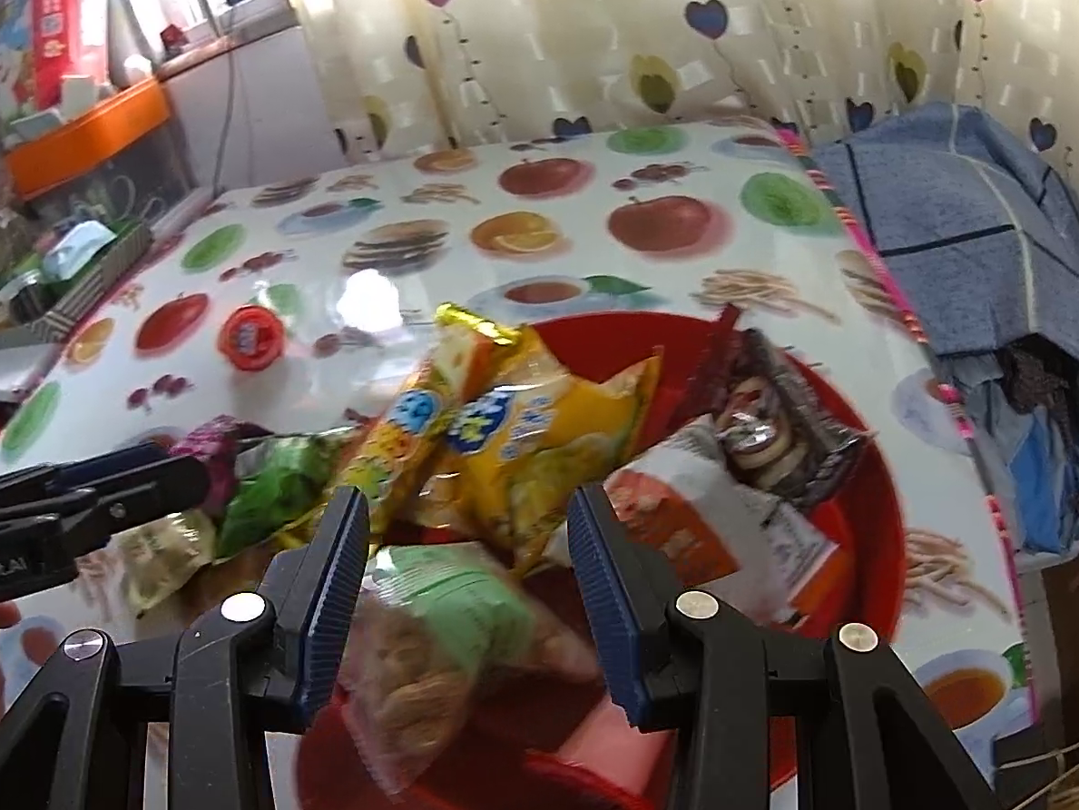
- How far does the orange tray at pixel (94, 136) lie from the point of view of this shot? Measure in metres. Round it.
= 0.61
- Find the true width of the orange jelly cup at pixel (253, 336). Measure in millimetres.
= 48
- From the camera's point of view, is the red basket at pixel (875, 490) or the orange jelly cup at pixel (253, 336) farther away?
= orange jelly cup
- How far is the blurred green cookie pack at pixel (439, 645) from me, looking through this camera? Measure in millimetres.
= 137
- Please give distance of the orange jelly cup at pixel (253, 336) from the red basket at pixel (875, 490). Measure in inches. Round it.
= 15
